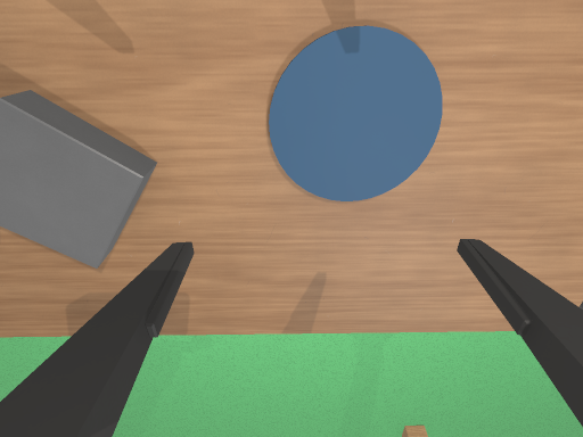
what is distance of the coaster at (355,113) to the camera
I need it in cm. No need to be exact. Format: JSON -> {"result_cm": 17}
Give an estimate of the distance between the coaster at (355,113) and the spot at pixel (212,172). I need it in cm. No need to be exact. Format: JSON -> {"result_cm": 9}
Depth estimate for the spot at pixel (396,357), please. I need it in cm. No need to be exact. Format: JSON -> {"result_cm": 167}
